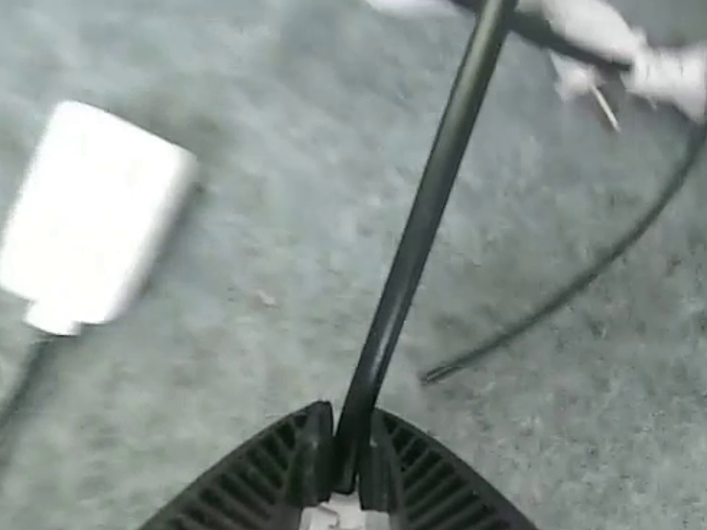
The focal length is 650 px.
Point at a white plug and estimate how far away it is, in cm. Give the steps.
Pixel: (107, 184)
Edge pixels: (34, 326), (133, 126)
Size in pixels = √((133 - 34)² + (326 - 126)²) = 223 px
Actual size ≈ 5.8 cm
Distance = focal length · actual size / size in pixels = 650 · 5.8 / 223 = 16.9 cm
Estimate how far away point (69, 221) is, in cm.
15.7
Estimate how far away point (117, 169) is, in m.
0.156
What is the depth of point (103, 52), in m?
0.170
